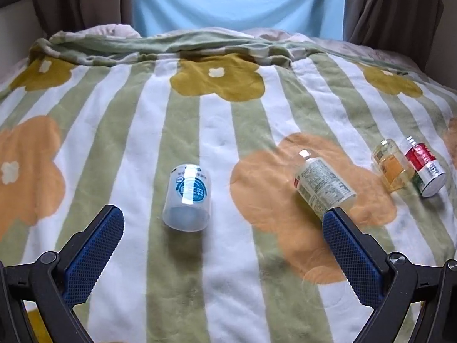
Q1. I want to know how far the flower-patterned blanket at (224, 309) is from the camera. Answer in cm.
A1. 21.5 centimeters

Q2. Give a pixel on a yellow cup, and its distance along the optical axis in cm.
A2. (392, 166), 33.3 centimeters

Q3. Planning a pinch grasp on the white-label cup at (187, 199): how wide is it, in cm?
A3. 5.4 centimeters

Q4. Does this frame include the red-label cup? (Y/N)
A4. Y

